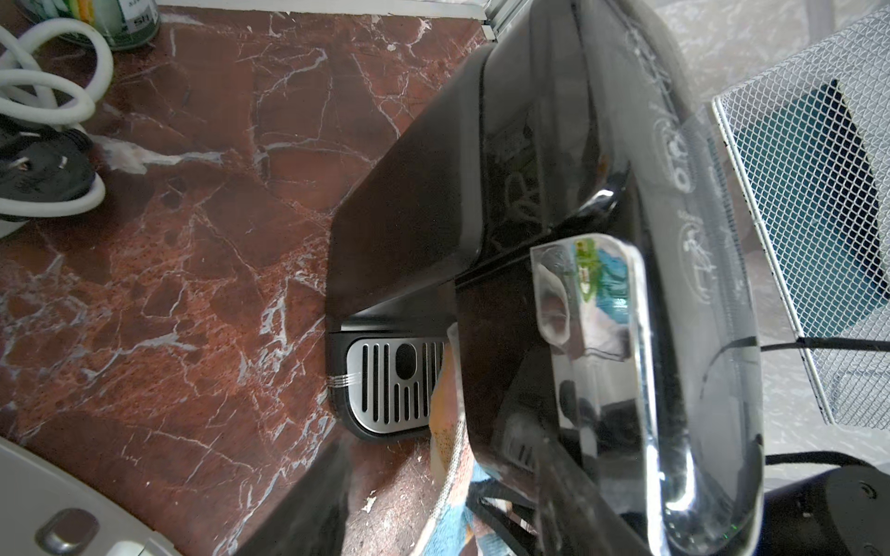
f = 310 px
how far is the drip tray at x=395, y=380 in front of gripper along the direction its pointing 13.2 cm
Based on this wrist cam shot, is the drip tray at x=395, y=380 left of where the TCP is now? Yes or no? Yes
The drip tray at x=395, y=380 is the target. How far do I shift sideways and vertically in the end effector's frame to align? Left 3.9 cm and down 10.1 cm
